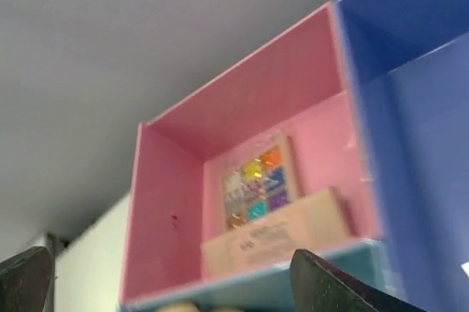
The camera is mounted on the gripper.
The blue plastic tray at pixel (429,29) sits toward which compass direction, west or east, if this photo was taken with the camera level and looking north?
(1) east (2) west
(1)
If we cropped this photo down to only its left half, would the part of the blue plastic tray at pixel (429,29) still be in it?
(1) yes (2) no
(2)
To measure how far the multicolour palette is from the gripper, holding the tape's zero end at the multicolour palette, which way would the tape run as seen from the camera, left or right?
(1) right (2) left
(2)
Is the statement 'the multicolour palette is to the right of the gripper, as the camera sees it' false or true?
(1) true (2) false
(1)
